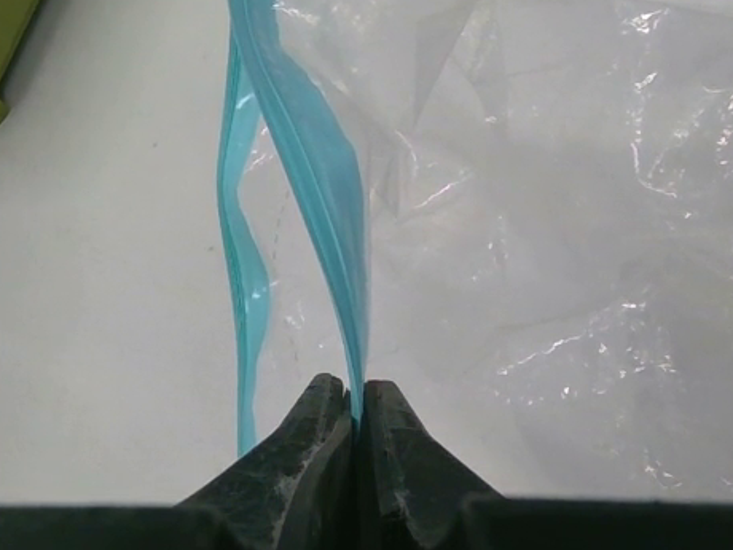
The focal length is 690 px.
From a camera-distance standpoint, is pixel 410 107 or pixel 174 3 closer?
pixel 410 107

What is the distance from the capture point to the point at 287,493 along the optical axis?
8.2 cm

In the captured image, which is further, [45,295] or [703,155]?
[45,295]

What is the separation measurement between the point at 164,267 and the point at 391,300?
0.456ft

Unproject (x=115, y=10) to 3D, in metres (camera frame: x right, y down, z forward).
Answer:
(-0.145, -0.152, 0.401)

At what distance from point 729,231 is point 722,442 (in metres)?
0.080

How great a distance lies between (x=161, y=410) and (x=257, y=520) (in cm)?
31.4

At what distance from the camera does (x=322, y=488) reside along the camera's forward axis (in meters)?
0.094

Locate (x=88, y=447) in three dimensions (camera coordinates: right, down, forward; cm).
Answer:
(-15.8, 9.8, 38.5)

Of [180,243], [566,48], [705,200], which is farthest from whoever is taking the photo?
[180,243]

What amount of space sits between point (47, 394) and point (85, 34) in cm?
21.4

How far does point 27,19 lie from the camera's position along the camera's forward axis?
16.24 inches

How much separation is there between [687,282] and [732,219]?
0.029m

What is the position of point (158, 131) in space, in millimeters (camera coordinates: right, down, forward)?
(-114, -79, 381)

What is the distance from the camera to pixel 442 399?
11.86 inches

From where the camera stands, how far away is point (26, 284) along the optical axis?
1.359ft

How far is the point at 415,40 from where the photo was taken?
12.32 inches

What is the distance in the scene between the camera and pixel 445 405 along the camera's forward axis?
0.301 m

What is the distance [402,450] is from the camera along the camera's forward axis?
0.324 feet

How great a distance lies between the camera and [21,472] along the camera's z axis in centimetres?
40.6

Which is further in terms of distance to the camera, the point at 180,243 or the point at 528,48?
the point at 180,243

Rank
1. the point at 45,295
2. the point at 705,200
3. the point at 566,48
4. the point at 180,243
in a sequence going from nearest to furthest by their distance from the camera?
the point at 705,200
the point at 566,48
the point at 180,243
the point at 45,295
